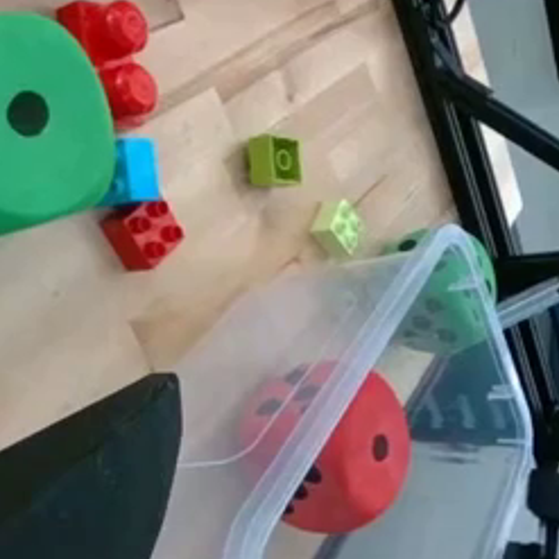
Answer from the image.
Splitting the photo down the middle, which half would be wrong to throw away if the blue block at [134, 177] is needed, right or left?
=> Left.
Does dragging the blue block at [134, 177] rightward take it away from the middle of the image?
=> No.
